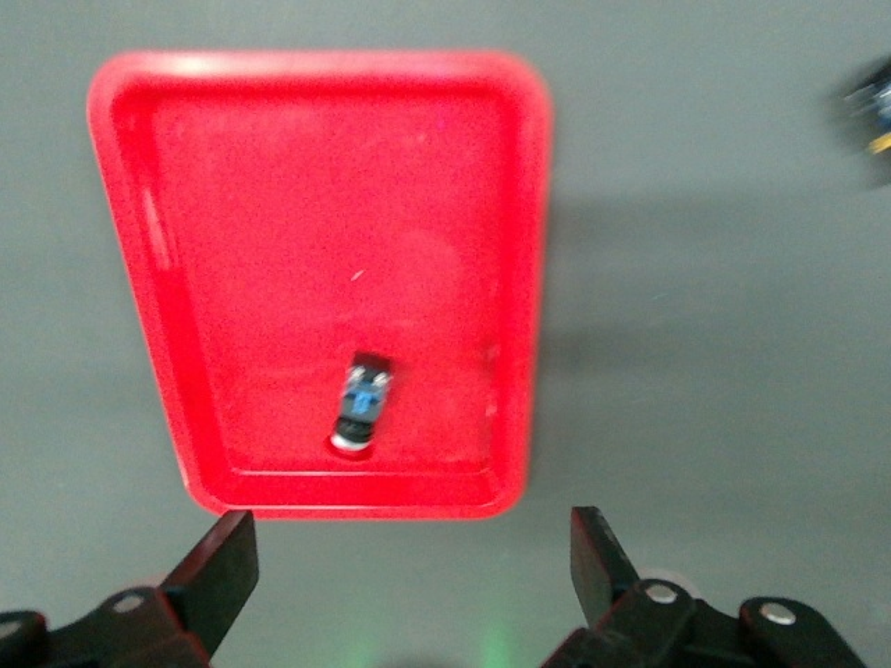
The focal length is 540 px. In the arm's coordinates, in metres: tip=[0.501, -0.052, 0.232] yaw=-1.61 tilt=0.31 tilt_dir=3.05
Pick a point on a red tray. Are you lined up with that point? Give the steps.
Red tray: pixel (320, 208)
Spot straight below the gripper: (439, 297)
Error right in the picture ~ -0.077 m
Error up in the picture ~ 0.064 m
Picture right, in the arm's axes = (cos(yaw), sin(yaw)) = (cos(-1.61), sin(-1.61)) = (-0.039, -0.999)
Picture up, in the arm's axes = (-sin(yaw), cos(yaw)) = (0.999, -0.039)
Move = error right * picture right + error up * picture up = -0.077 * (-0.039, -0.999) + 0.064 * (0.999, -0.039) = (0.067, 0.074) m
New position = tip + move = (0.501, -0.052) + (0.067, 0.074) = (0.568, 0.022) m
Length of the move = sqrt(0.067**2 + 0.074**2) = 0.100 m
Lined up (within 0.02 m)? 0.100 >= 0.02, so no
